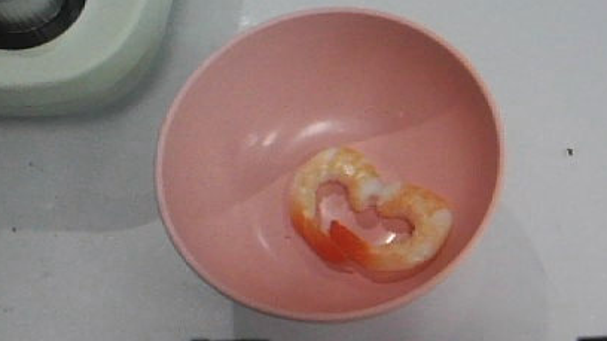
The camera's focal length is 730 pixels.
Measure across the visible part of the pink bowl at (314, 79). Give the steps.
True size ≈ 13.2 cm
Edge pixels: (156, 164), (502, 164)
Size in the image = 502 - 156 = 346 px
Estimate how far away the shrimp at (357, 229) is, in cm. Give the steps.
True size ≈ 4.1 cm
Edge pixels: (340, 263), (383, 183)
Size in the image = sqrt((383 - 340)^2 + (263 - 183)^2) = 91 px
Depth = focal length * true size / size in the image = 730 * 4.1 / 91 = 32.9 cm
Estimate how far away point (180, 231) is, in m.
0.274
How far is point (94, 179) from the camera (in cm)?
34.6
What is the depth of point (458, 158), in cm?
31.2
